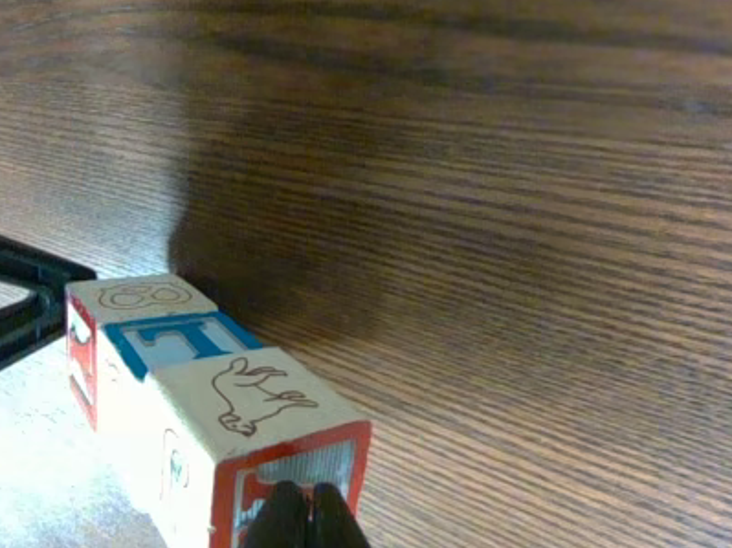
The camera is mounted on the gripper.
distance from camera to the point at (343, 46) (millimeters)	129
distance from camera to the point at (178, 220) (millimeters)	163
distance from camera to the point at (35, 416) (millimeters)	222
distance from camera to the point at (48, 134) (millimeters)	186
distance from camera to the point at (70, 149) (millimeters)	181
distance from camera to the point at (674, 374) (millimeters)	110
